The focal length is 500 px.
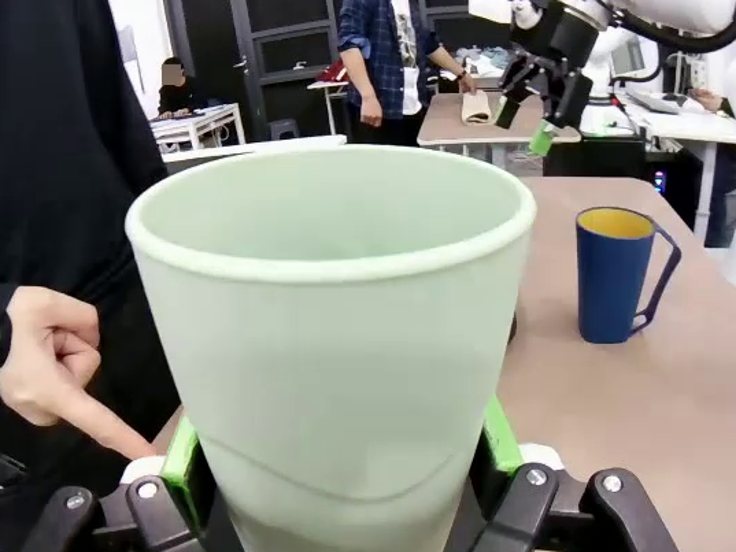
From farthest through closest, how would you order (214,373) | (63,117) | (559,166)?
(559,166) → (63,117) → (214,373)

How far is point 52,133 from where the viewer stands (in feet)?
1.170

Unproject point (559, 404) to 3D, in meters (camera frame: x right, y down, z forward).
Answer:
(0.160, 0.106, 0.382)

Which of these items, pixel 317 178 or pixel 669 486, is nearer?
pixel 317 178

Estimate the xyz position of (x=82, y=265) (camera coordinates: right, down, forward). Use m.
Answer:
(-0.259, -0.010, 0.401)

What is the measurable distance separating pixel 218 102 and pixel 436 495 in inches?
205.34

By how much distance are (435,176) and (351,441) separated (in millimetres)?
71

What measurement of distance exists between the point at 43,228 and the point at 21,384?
17.8 centimetres

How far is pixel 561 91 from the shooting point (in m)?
0.494

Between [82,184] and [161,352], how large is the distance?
0.218m

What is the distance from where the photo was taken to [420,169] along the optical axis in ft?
0.412

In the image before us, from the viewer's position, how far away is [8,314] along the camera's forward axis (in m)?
0.243

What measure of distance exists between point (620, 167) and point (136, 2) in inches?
194.85

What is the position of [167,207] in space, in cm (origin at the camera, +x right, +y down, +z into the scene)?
(-4.4, -1.5, 10.2)

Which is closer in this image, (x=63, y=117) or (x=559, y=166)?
(x=63, y=117)

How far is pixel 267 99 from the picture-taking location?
473.5cm

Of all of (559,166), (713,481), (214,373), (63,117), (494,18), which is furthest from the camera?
(559,166)

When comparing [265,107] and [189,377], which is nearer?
[189,377]

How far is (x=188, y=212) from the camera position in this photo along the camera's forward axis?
110mm

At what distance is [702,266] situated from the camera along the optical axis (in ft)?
1.801

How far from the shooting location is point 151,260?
0.234 ft

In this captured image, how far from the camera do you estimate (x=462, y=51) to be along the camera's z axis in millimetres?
4069

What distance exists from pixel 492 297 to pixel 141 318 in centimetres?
51.2
